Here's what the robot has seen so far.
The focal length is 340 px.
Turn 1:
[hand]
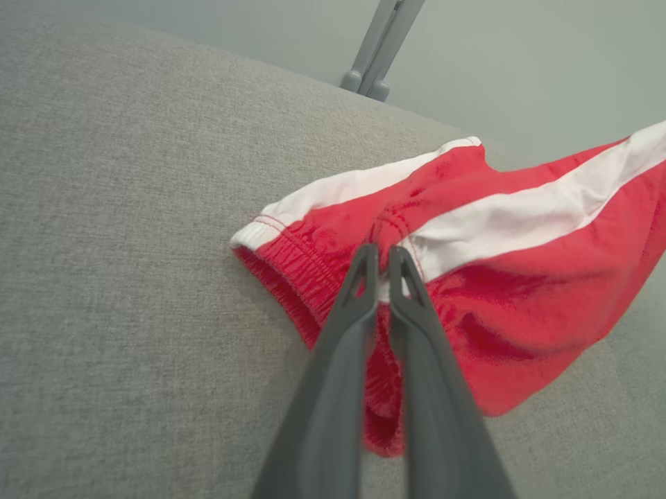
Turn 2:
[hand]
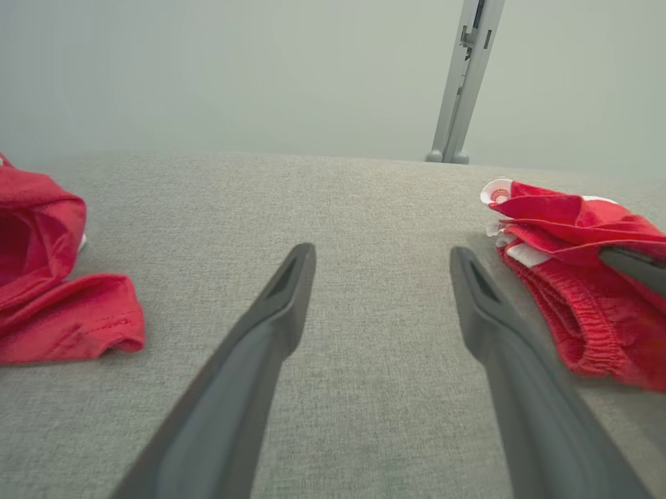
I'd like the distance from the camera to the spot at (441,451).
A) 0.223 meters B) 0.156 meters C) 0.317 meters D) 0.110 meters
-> B
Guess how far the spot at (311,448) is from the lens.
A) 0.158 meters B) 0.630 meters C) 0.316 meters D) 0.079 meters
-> A
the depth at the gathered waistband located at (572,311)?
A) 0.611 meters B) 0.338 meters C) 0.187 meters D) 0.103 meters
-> C
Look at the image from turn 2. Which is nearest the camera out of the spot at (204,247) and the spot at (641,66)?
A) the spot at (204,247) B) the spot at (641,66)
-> A
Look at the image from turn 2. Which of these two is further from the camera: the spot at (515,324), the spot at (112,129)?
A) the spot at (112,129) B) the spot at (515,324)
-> A
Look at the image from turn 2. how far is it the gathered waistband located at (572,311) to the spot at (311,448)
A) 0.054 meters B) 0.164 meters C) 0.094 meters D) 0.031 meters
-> B
